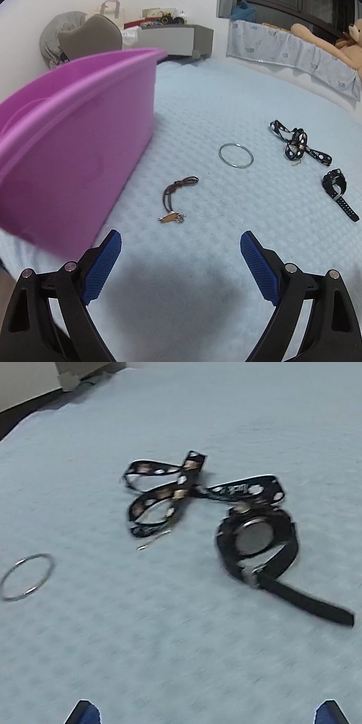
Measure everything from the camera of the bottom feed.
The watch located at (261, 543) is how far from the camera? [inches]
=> Roughly 12.4 in.
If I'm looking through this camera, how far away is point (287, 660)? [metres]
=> Its depth is about 0.229 m.
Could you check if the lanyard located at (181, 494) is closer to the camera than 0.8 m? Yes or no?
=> yes
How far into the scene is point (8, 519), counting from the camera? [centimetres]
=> It's 52.3 cm away.
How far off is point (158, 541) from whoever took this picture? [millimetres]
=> Depth: 370 mm.
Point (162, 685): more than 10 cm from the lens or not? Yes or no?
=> yes
